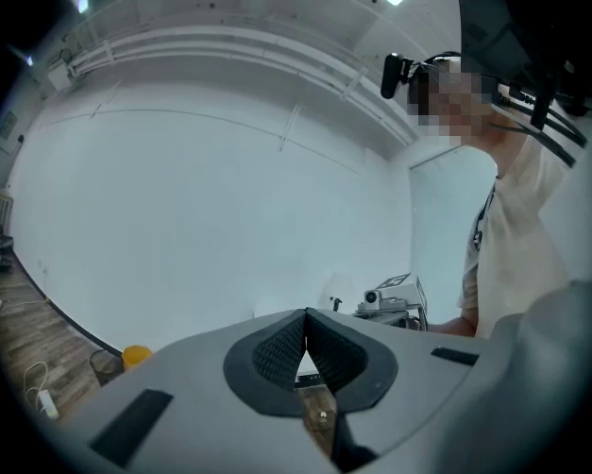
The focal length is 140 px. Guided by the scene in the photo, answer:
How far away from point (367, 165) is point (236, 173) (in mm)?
1381

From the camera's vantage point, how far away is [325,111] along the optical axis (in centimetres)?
136.1

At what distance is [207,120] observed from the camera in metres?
0.95

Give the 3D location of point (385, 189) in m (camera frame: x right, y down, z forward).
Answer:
(1.052, -0.566, 1.465)

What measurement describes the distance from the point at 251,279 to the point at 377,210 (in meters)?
1.37

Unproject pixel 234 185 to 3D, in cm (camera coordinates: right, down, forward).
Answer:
(-45.5, -38.0, 98.4)

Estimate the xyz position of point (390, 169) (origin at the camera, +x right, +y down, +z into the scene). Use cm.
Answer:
(119.1, -86.4, 150.9)

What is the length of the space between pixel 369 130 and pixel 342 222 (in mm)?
1464

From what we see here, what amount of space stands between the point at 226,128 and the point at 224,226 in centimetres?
86.7

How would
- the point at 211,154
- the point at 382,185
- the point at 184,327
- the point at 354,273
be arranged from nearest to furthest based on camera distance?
1. the point at 184,327
2. the point at 211,154
3. the point at 354,273
4. the point at 382,185

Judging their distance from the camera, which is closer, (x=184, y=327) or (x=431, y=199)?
(x=184, y=327)

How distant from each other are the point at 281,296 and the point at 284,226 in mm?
517

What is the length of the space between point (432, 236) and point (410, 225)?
26.9 cm

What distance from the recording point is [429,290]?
86.3cm

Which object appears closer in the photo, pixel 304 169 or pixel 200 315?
pixel 200 315

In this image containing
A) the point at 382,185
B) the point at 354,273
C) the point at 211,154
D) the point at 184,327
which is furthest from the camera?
the point at 382,185

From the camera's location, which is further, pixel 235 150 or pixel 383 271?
pixel 383 271

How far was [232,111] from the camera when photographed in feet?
3.37

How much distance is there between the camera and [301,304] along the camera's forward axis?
40.65 inches

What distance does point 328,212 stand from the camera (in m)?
1.19

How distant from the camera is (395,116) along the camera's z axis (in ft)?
3.36

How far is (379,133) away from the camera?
1.52 meters

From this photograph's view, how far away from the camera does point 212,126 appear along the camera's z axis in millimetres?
966
